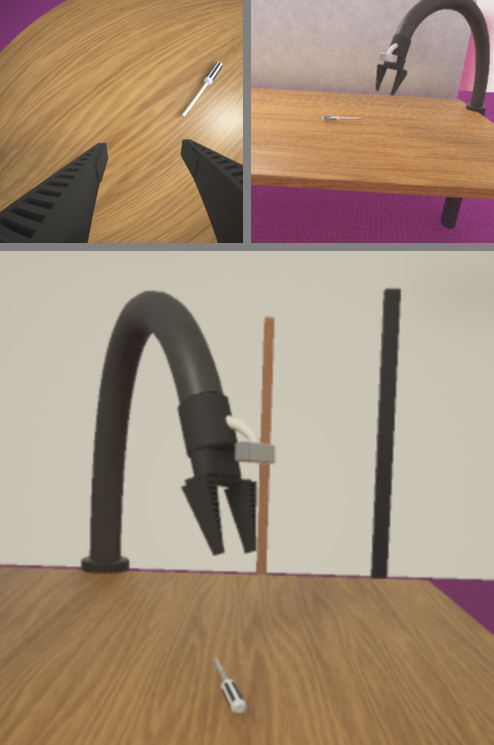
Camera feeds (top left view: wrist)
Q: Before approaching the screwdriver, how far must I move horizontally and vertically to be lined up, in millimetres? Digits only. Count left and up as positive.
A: (-120, 51)
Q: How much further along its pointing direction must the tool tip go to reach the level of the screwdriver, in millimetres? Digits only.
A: 141
